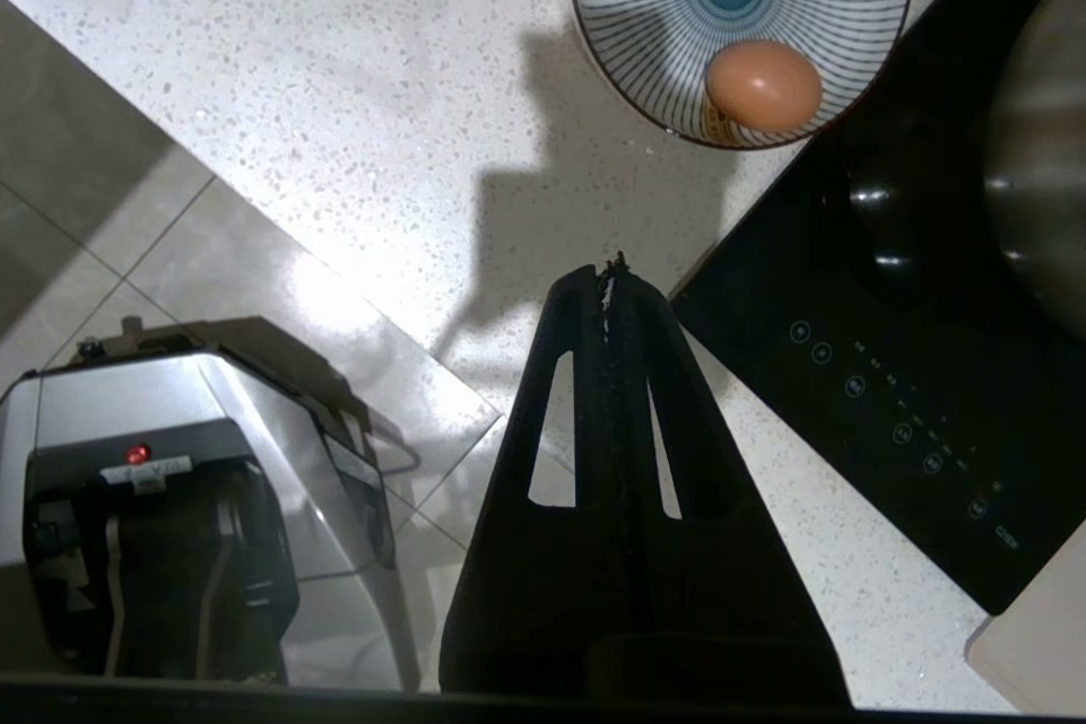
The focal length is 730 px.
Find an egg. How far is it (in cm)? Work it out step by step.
Location: (762, 80)
Edges: (705, 86), (822, 86)
Size in pixels = 822 - 705 = 117 px
Real size ≈ 5.6 cm
Depth = focal length * real size / size in pixels = 730 * 5.6 / 117 = 34.9 cm
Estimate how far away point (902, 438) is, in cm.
43.2
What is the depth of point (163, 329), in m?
1.14
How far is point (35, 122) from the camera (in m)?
1.06
